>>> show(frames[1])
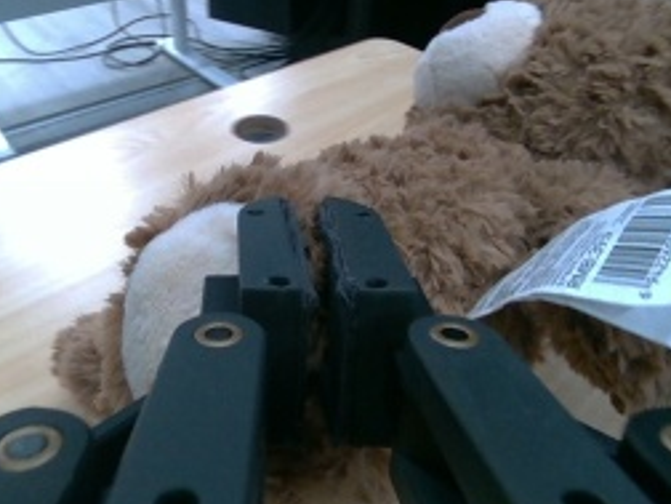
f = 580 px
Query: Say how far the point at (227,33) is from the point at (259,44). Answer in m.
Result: About 0.16 m
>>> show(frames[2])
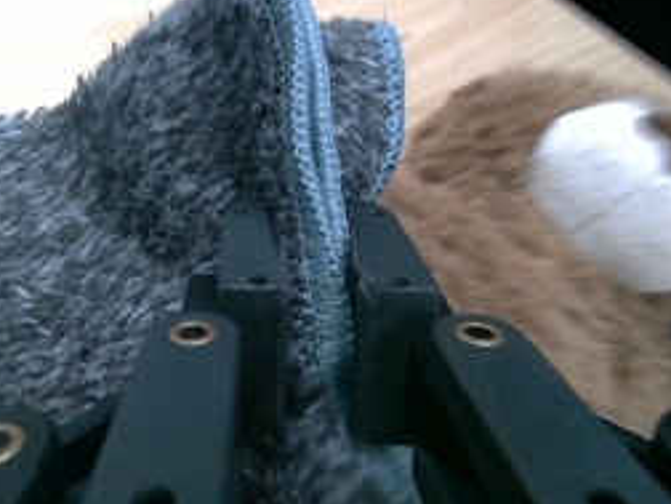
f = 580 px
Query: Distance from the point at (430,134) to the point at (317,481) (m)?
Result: About 0.16 m
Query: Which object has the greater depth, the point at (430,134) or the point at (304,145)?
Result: The point at (430,134)
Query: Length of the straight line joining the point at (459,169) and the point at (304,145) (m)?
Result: About 0.11 m
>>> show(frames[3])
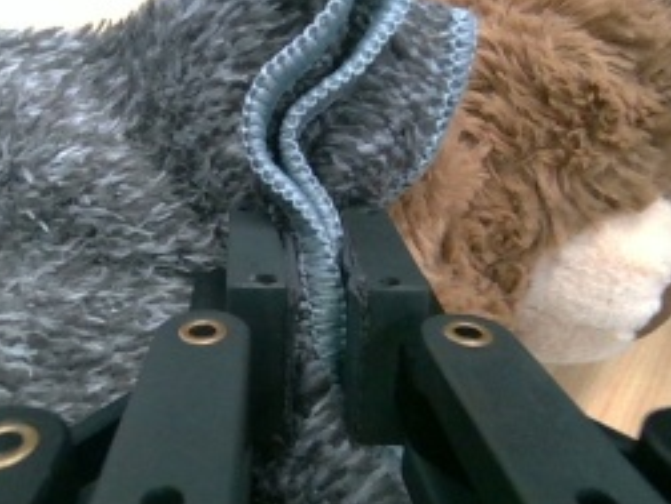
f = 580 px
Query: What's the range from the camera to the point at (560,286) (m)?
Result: About 0.18 m
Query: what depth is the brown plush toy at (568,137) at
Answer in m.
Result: About 0.16 m
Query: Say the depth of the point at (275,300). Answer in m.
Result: About 0.08 m
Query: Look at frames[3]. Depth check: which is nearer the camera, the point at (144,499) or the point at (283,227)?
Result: The point at (144,499)
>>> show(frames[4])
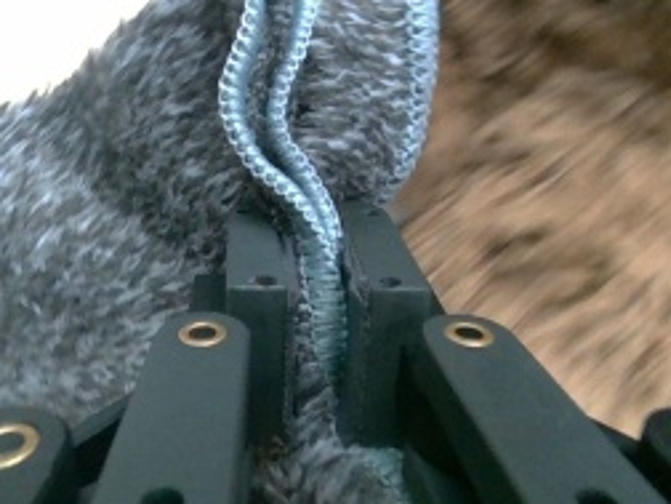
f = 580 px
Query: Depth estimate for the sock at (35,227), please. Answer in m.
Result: About 0.11 m
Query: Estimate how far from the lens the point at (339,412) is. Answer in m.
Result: About 0.09 m
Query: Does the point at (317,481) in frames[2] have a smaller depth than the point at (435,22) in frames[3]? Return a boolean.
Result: True
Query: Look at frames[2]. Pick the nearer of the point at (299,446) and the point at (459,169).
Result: The point at (299,446)
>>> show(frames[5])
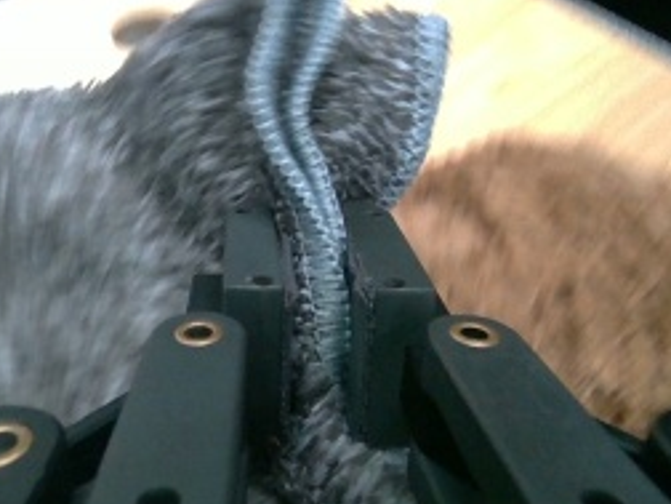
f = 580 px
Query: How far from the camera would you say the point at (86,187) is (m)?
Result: About 0.11 m
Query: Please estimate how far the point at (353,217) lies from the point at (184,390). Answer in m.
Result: About 0.05 m
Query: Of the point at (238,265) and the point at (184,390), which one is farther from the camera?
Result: The point at (238,265)
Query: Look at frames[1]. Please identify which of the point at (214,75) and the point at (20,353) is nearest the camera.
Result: The point at (20,353)
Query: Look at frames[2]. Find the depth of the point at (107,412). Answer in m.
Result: About 0.07 m
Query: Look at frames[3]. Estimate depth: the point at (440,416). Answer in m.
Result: About 0.07 m
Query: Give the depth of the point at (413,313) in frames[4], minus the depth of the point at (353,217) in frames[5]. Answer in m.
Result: -0.02 m
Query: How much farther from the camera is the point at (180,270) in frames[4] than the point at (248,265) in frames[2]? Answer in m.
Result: 0.02 m
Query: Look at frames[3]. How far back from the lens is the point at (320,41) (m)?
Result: About 0.10 m
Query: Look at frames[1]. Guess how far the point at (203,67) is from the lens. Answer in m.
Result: About 1.92 m
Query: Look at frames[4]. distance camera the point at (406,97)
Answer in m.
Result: About 0.11 m
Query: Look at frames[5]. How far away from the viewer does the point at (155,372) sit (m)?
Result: About 0.07 m
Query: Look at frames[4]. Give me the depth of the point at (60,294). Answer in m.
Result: About 0.11 m
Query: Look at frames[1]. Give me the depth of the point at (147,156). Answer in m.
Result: About 0.46 m
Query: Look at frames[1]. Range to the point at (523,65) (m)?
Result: About 0.23 m
